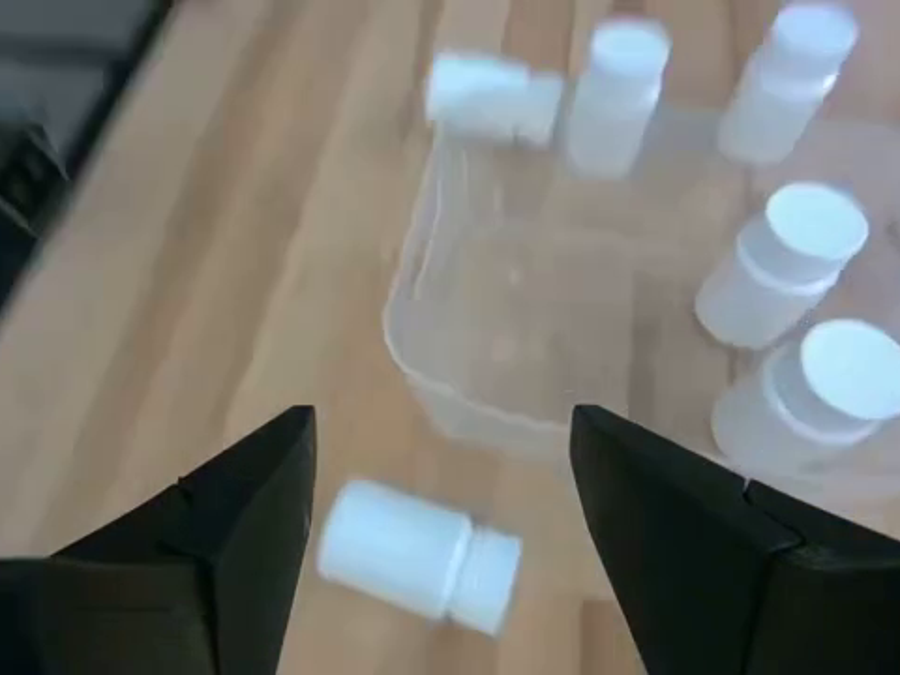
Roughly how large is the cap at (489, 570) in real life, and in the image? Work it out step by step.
Real size ≈ 3.3 cm
Opposite edges: (472, 627), (501, 534)
Size in the image = √((501 - 472)² + (627 - 534)²) = 97 px
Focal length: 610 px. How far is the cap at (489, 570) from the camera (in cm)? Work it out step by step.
Depth = focal length × real size / size in the image = 610 × 3.3 / 97 = 20.8 cm
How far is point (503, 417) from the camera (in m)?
0.277
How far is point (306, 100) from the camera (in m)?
0.379
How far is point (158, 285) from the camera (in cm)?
32.3
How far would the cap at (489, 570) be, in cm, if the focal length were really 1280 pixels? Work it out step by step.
Depth = focal length × real size / size in the image = 1280 × 3.3 / 97 = 43.5 cm
